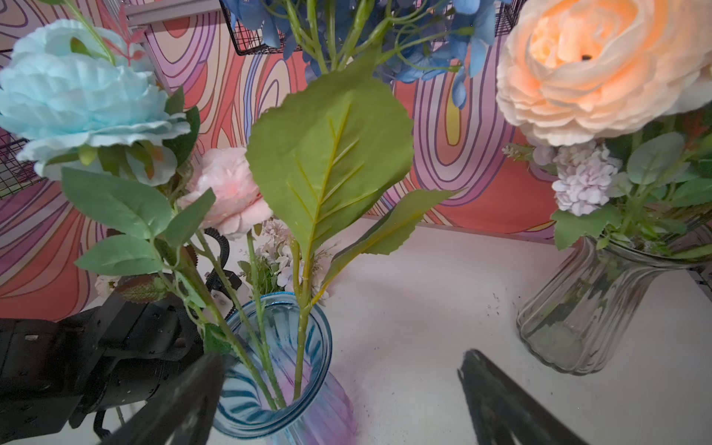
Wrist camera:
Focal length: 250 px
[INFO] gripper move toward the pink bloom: 0.07 meters to the left, then 0.03 meters up, then 0.10 meters forward
